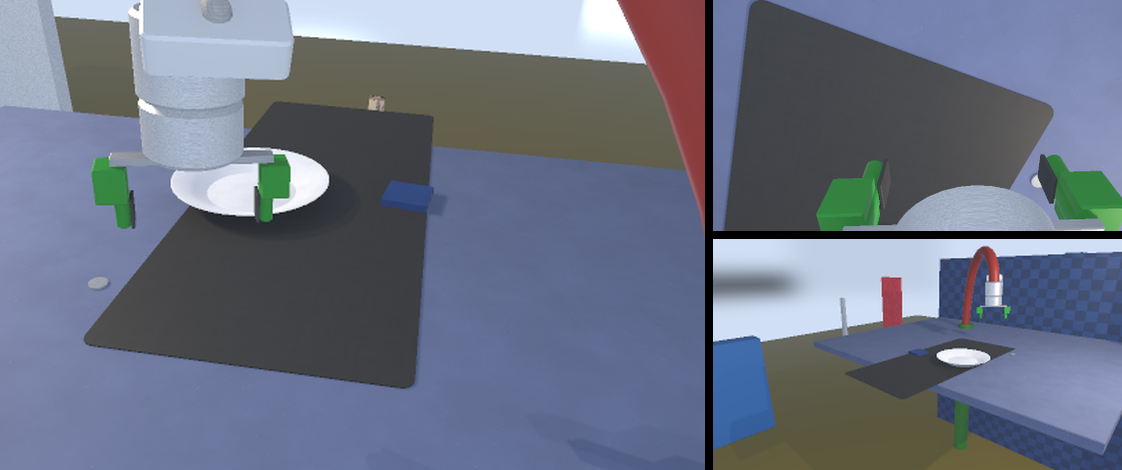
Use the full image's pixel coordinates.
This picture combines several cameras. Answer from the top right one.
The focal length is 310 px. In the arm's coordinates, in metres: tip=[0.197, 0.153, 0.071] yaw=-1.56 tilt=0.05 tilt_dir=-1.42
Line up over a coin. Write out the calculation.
Coin: at (1035, 181)
Going straight down, the gripper lands at: (949, 91)
Gap right in the picture ≈ 0.095 m
Gap up in the picture ≈ -0.112 m
Picture right, in the arm's axes = (cos(yaw), sin(yaw)) = (cos(-1.56), sin(-1.56)) = (0.011, -1.000)
Picture up, in the arm's axes = (-sin(yaw), cos(yaw)) = (1.000, 0.011)
Move = gap right * picture right + gap up * picture up = 0.095 * (0.011, -1.000) + (-0.112) * (1.000, 0.011) = (-0.111, -0.096) m
New position = tip + move = (0.197, 0.153) + (-0.111, -0.096) = (0.086, 0.057) m
Length of the move = sqrt((-0.111)^2 + (-0.096)^2) = 0.147 m
Lined up already (within 0.02 m)? 0.147 >= 0.02, so no
